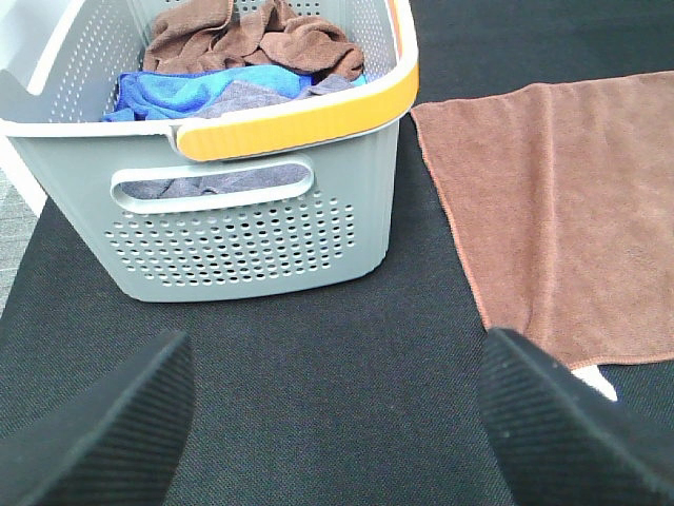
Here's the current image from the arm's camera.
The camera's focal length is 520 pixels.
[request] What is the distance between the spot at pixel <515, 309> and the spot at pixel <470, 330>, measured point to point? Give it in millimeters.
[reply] 40
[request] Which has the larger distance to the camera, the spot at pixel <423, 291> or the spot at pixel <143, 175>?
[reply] spot at pixel <423, 291>
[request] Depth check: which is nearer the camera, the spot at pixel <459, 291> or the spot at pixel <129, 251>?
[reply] spot at pixel <129, 251>
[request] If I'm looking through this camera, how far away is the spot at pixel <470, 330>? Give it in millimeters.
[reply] 401
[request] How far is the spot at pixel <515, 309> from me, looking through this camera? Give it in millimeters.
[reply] 407
